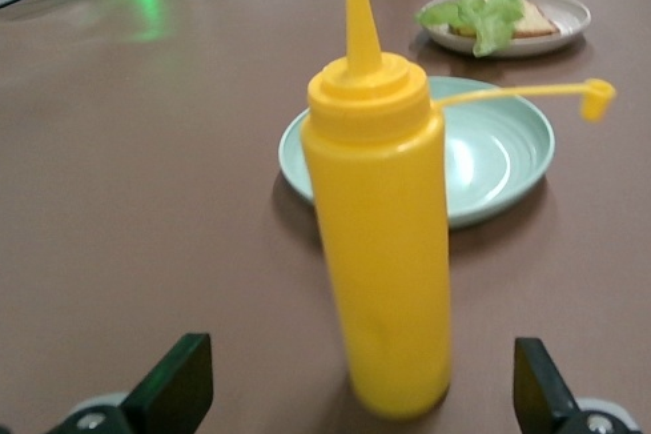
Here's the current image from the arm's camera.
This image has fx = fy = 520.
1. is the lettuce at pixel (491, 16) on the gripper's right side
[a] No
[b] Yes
[b] Yes
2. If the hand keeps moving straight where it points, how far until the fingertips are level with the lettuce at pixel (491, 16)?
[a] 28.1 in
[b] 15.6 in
[b] 15.6 in
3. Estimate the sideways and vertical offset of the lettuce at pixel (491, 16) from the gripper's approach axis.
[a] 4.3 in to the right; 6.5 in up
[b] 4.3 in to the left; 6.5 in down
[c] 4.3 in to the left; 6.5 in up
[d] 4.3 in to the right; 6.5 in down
[a] 4.3 in to the right; 6.5 in up
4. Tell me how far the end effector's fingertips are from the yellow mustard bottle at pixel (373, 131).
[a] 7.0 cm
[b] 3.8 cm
[a] 7.0 cm
